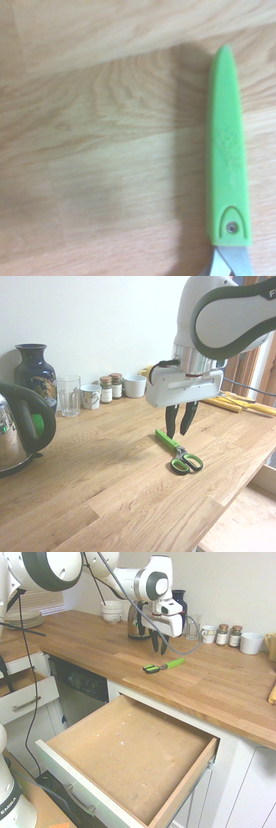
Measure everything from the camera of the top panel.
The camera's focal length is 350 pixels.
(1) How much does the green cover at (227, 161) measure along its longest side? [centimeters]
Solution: 10.4 cm
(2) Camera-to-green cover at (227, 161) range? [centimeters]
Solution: 18.2 cm
